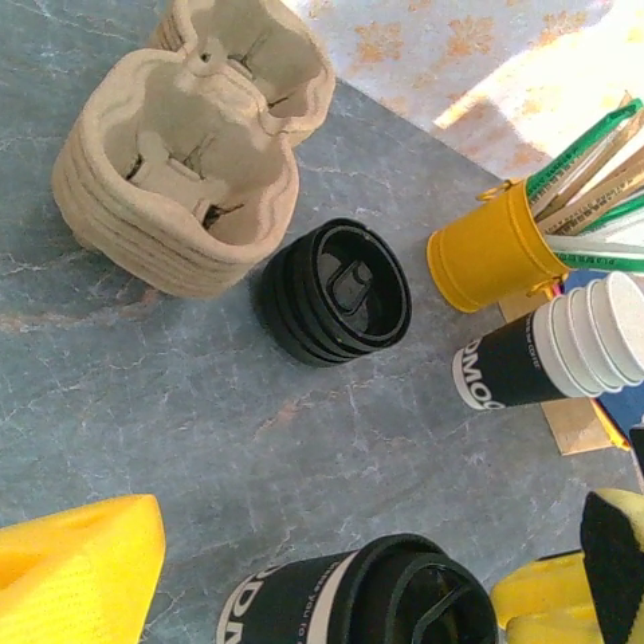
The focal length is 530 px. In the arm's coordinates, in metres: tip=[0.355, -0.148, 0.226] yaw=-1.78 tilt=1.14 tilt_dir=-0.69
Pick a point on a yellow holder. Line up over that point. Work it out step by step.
Yellow holder: at (487, 255)
Where the gripper would land: (33, 566)
Gap right in the image ≈ 0.284 m
Gap up in the image ≈ 0.265 m
Image right, in the arm's axes = (cos(yaw), sin(yaw)) = (cos(-1.78), sin(-1.78)) = (-0.208, -0.978)
Image up, in the arm's axes = (-sin(yaw), cos(yaw)) = (0.978, -0.208)
Move = gap right * image right + gap up * image up = 0.284 * (-0.208, -0.978) + 0.265 * (0.978, -0.208) = (0.200, -0.333) m
New position = tip + move = (0.355, -0.148) + (0.200, -0.333) = (0.555, -0.481) m
Length of the move = sqrt(0.200^2 + (-0.333)^2) = 0.388 m
Lined up before moving (within 0.02 m)? 0.388 >= 0.02, so no
